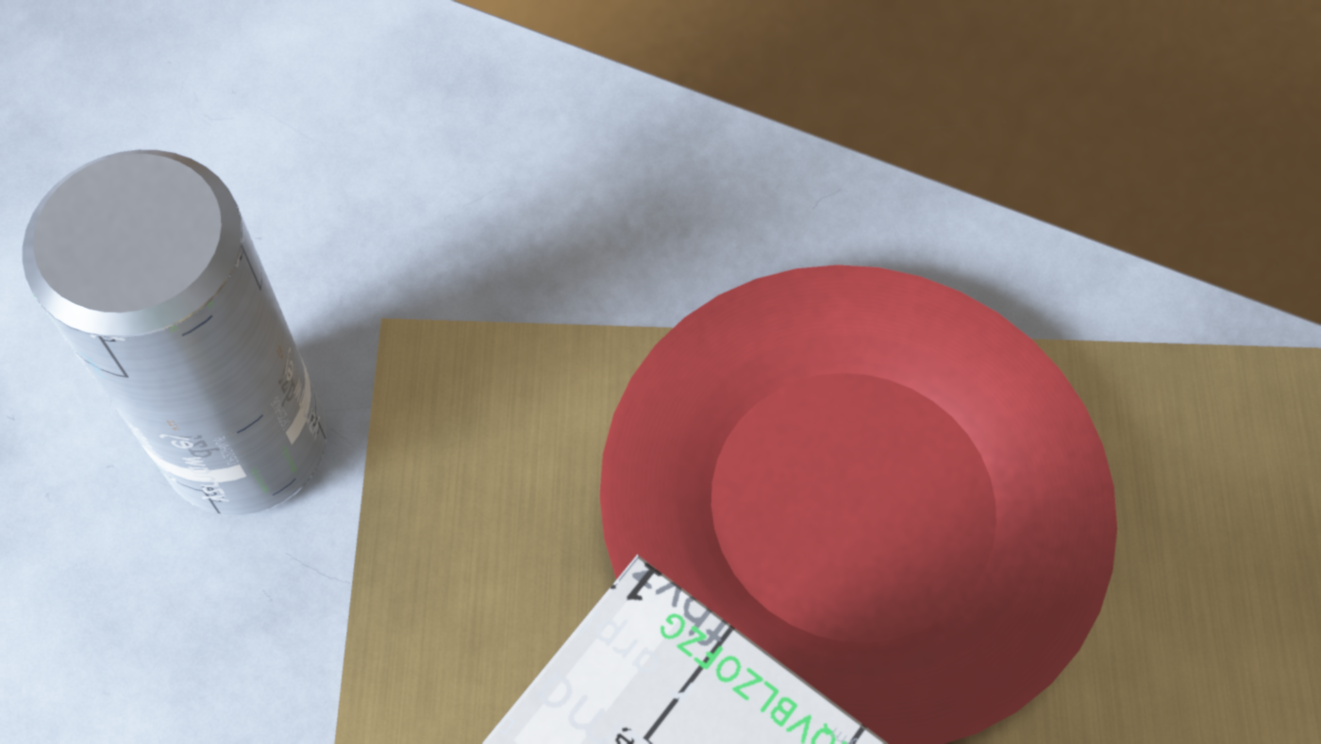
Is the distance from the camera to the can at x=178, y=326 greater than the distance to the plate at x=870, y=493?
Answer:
no
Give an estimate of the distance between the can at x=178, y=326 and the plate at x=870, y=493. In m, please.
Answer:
roughly 0.225 meters
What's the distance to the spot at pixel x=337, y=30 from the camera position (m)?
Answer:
roughly 0.560 meters
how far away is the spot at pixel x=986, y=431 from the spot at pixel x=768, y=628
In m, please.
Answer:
roughly 0.099 meters
